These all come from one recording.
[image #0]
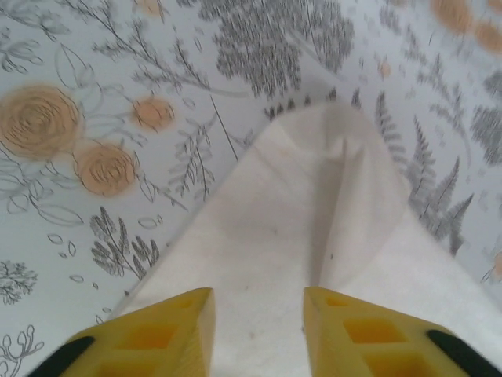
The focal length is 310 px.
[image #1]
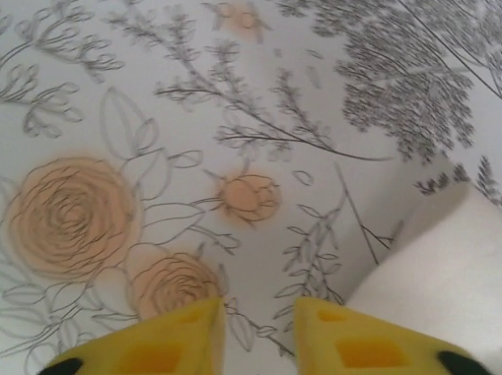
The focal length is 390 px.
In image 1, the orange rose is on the left.
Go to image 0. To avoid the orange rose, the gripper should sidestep right.
